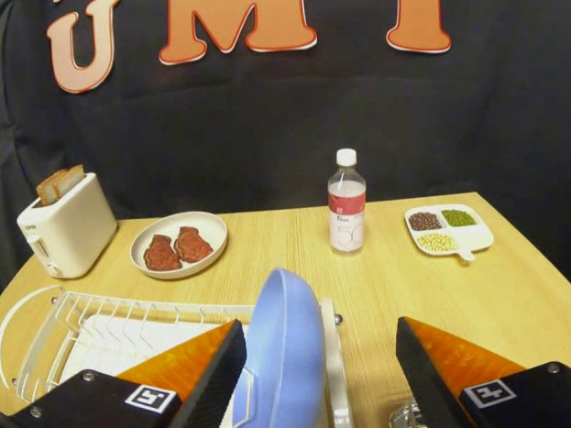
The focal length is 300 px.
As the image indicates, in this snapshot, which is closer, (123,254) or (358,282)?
(358,282)

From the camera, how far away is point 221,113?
1.942 feet

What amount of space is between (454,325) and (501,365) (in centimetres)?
28.2

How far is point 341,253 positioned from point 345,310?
0.13 meters

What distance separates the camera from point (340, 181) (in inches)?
16.21

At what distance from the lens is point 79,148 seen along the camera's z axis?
2.181 feet

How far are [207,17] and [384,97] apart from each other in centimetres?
41.8

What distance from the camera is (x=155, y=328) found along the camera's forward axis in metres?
0.35

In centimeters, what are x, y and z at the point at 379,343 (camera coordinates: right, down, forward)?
(10.6, 17.6, 31.0)

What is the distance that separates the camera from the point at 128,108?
0.59 m

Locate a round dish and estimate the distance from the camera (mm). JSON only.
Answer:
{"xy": [179, 244], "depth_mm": 517}

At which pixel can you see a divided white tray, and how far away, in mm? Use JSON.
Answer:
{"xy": [449, 232], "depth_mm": 461}

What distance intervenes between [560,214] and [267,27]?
934mm

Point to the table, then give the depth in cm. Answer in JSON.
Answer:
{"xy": [529, 301], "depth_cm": 30.9}

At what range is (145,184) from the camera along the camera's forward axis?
2.302 feet

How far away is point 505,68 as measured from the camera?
46.2cm

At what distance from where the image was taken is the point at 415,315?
0.34m

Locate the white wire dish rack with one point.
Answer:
(89, 319)

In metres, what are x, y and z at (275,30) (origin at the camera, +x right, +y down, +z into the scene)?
(-0.031, -0.409, 0.484)

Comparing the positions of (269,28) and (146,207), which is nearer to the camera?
(269,28)

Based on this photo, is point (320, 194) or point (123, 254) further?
point (320, 194)
